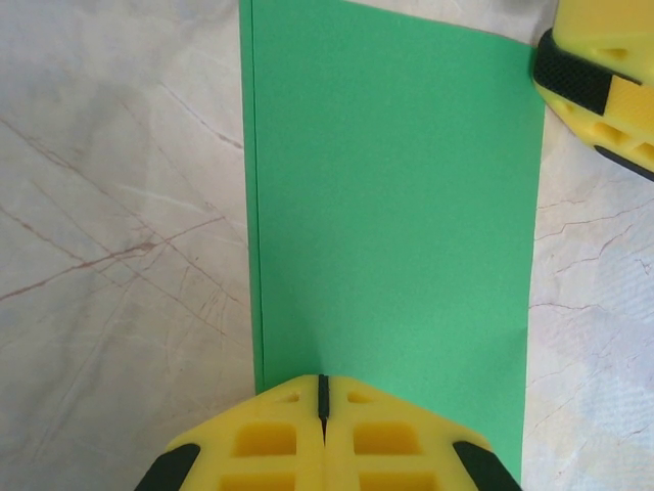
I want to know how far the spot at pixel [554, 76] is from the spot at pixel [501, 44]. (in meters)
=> 0.018 meters
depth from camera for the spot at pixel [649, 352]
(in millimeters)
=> 219 millimeters
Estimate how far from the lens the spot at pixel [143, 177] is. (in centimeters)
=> 6.6 centimeters
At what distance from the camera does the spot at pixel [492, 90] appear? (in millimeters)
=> 108 millimeters
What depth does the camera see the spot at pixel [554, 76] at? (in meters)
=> 0.110 meters
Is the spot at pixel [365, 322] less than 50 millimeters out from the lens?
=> No
